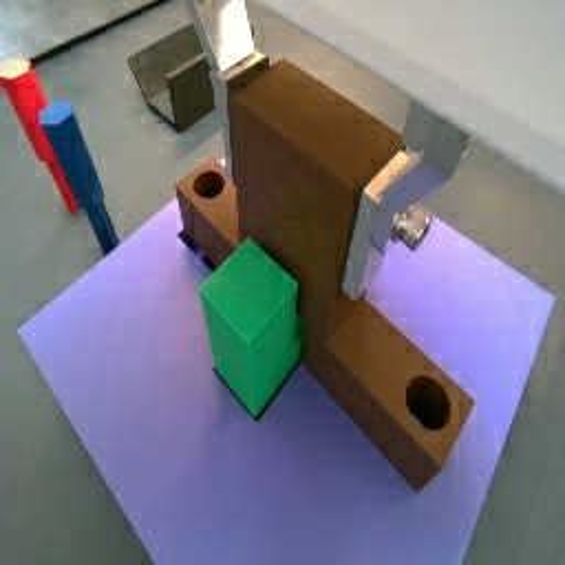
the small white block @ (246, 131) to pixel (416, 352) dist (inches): Not found.
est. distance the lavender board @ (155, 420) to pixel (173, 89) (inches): 10.7
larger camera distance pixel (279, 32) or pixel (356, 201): pixel (279, 32)
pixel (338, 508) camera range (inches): 6.1
